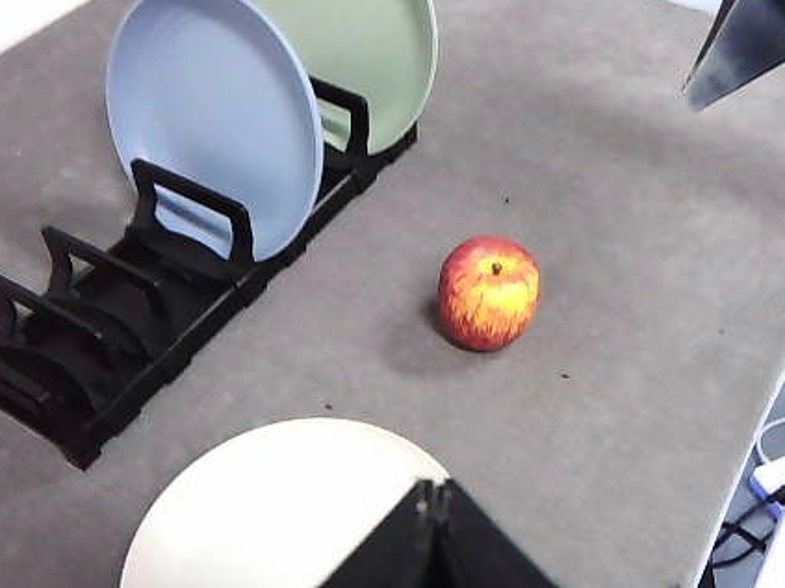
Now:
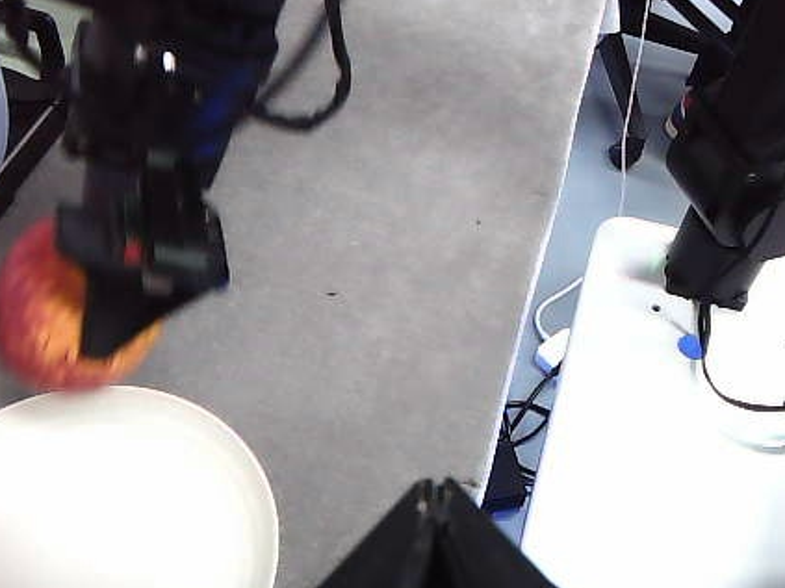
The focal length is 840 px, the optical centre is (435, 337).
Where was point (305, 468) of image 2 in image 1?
[515, 536]
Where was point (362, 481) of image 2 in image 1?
[568, 561]
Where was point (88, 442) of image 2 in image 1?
[330, 469]
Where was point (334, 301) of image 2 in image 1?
[567, 383]
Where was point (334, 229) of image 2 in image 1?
[577, 316]
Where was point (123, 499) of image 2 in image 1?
[351, 527]
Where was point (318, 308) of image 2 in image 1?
[550, 388]
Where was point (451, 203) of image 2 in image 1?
[696, 308]
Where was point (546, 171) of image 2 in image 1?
out of view
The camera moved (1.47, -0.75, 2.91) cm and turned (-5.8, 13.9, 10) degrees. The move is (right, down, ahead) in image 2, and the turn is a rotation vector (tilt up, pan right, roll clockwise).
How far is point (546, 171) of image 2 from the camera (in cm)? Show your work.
Match in image 1: out of view, so can't triangulate
Depth ≈ 65.2 cm
